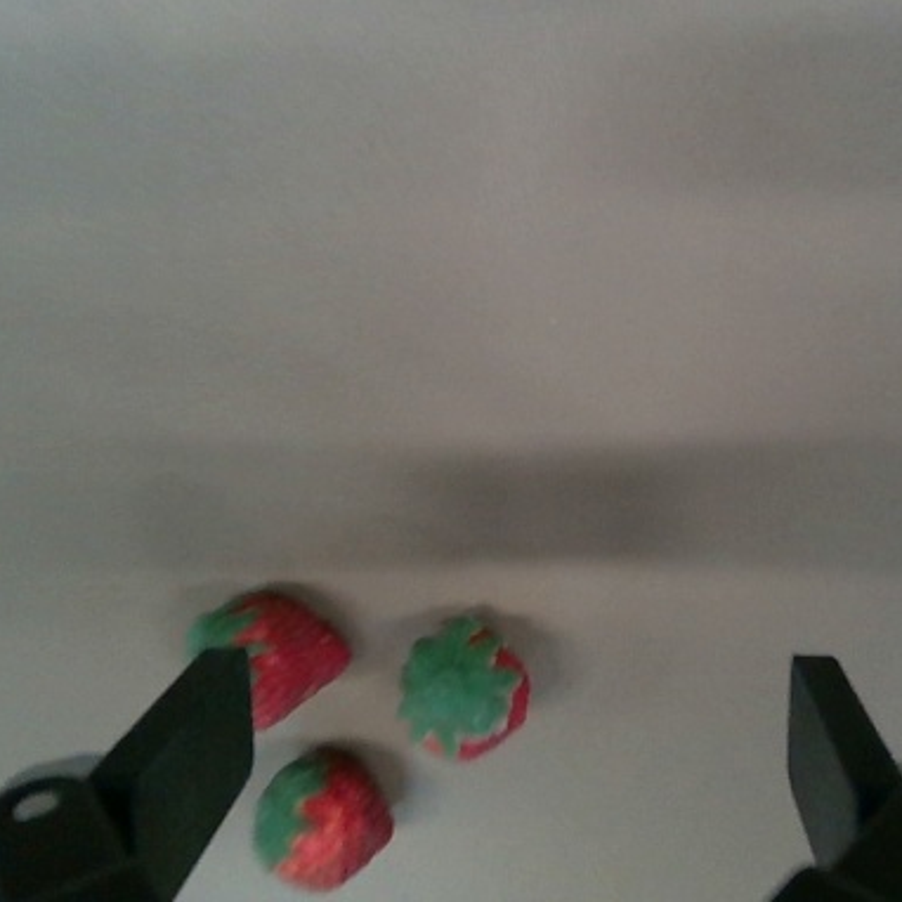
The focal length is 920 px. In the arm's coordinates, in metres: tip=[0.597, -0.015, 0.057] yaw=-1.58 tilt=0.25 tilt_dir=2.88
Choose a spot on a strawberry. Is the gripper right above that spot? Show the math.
Strawberry: pixel (296, 652)
Where the gripper would land: (555, 507)
Gap right in the image ≈ -0.062 m
Gap up in the image ≈ -0.033 m
Image right, in the arm's axes = (cos(yaw), sin(yaw)) = (cos(-1.58), sin(-1.58)) = (-0.009, -1.000)
Image up, in the arm's axes = (-sin(yaw), cos(yaw)) = (1.000, -0.009)
Move = gap right · image right + gap up · image up = -0.062 · (-0.009, -1.000) + (-0.033) · (1.000, -0.009) = (-0.032, 0.062) m
New position = tip + move = (0.597, -0.015) + (-0.032, 0.062) = (0.565, 0.047) m
Distance to move = √((-0.032)² + 0.062²) = 0.070 m
Lined up (within 0.02 m)? 0.070 ≥ 0.02, so no
